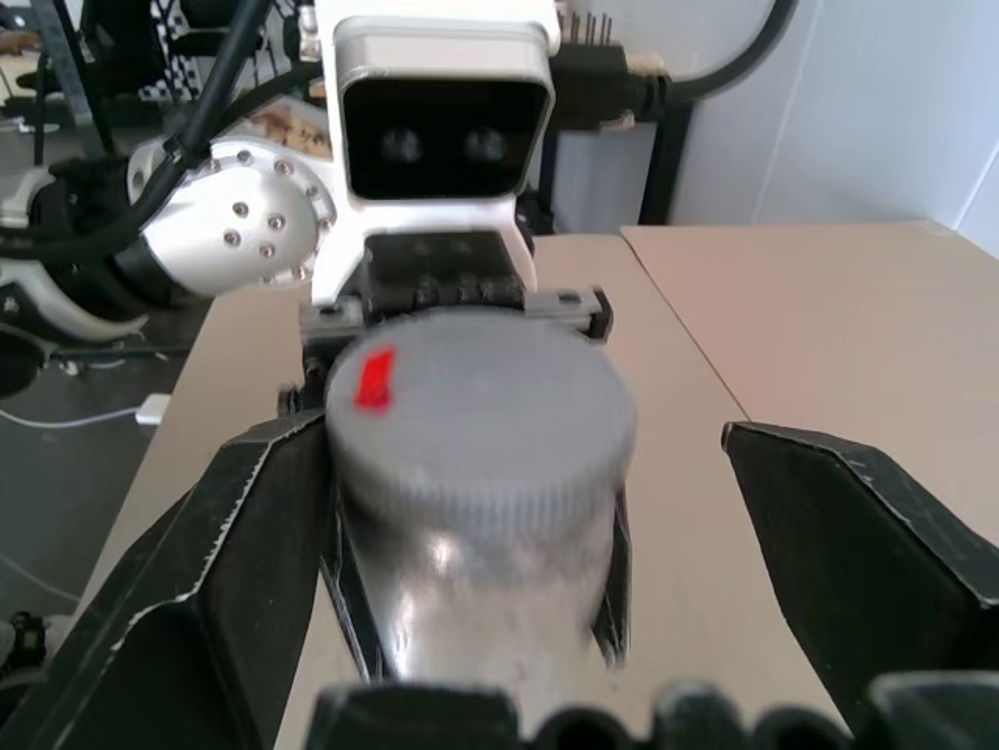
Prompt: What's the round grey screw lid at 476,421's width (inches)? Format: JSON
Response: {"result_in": 1.7}

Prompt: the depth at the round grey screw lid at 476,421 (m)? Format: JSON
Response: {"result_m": 0.086}

